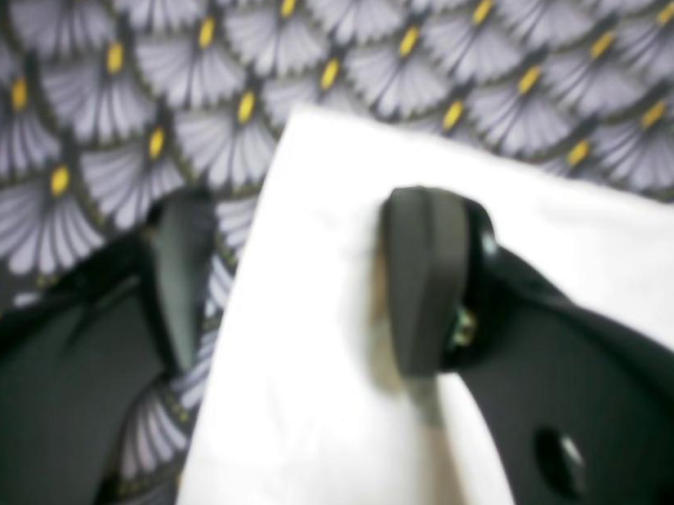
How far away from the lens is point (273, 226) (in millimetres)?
120

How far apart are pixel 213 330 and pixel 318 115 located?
0.068m

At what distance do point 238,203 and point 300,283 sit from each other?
0.028m

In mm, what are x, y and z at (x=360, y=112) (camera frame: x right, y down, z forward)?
(7, -41, 131)

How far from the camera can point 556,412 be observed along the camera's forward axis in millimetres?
71

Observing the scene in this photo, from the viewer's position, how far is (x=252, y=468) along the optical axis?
10.7 centimetres

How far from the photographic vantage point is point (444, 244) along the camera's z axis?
84 millimetres

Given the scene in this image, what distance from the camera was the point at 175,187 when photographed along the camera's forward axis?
0.118 m

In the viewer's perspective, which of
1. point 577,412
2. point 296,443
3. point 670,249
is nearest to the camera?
point 577,412

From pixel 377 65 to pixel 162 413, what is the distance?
4.52 inches

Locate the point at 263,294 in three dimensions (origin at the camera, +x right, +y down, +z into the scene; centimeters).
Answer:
(-2.0, 1.1, 11.6)

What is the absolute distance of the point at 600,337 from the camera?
0.211ft

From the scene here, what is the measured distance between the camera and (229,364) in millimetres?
111

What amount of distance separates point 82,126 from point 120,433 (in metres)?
0.083

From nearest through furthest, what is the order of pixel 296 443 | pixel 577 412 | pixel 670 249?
1. pixel 577 412
2. pixel 296 443
3. pixel 670 249

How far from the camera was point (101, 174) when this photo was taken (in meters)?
0.117

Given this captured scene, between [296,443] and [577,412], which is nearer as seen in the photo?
[577,412]

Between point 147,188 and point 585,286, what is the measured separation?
12.2 centimetres

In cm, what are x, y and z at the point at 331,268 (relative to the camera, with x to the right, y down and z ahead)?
(-0.2, 0.4, 11.9)

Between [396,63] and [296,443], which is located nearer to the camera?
[296,443]

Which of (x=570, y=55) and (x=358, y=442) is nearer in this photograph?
(x=358, y=442)

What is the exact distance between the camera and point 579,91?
141 millimetres

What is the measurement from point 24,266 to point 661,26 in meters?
0.207
